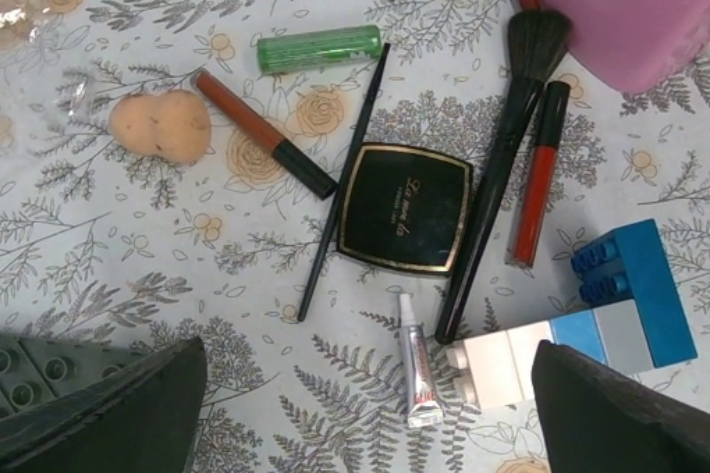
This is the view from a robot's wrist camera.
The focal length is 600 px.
Quick one: the glossy black square compact wider than 3.4cm?
Answer:
Yes.
Work out the camera-relative left/right, up/down and forward/back move that takes the green tube near (318, 47) to the spot where the glossy black square compact near (404, 207) is.
Answer:
Right 4.7cm; down 9.0cm; back 1.6cm.
